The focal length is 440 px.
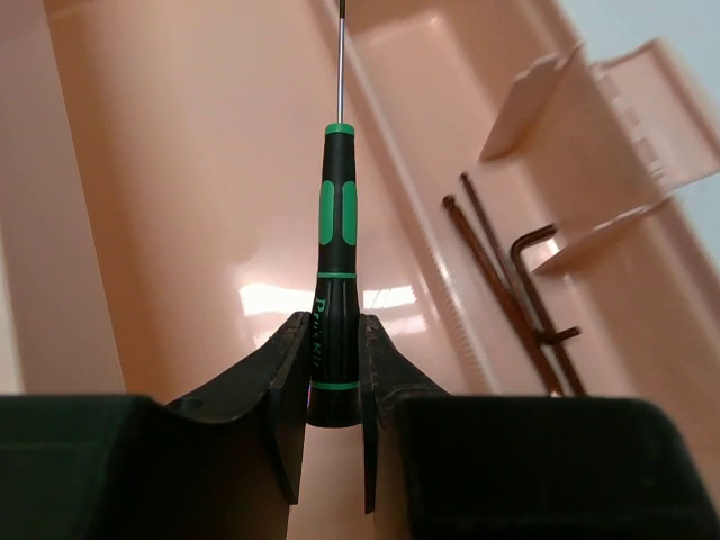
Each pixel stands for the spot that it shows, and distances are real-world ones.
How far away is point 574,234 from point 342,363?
0.239 meters

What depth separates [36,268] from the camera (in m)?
0.121

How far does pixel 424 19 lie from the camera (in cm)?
38.3

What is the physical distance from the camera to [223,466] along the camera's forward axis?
54mm

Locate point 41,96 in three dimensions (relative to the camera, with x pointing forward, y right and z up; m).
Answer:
(0.162, -0.115, 0.066)

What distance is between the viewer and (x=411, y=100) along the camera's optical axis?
369 mm

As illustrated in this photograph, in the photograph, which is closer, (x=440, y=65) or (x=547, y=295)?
(x=547, y=295)

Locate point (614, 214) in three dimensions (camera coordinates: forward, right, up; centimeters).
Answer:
(26.3, 15.8, 3.6)

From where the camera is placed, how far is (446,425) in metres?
0.033

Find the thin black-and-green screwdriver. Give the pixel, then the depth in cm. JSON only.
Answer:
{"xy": [335, 259], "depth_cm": 13.9}

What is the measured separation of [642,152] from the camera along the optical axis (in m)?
0.236

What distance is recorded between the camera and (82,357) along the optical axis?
0.127 m

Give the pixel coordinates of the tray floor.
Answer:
[170,191]

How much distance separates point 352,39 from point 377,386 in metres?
0.374

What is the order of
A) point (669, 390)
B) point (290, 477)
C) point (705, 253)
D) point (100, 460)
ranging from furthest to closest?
point (669, 390) > point (705, 253) > point (290, 477) > point (100, 460)

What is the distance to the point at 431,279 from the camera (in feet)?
0.623

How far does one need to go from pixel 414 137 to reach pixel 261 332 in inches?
9.05

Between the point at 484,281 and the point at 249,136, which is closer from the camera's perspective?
the point at 249,136

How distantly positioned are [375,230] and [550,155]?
179 millimetres
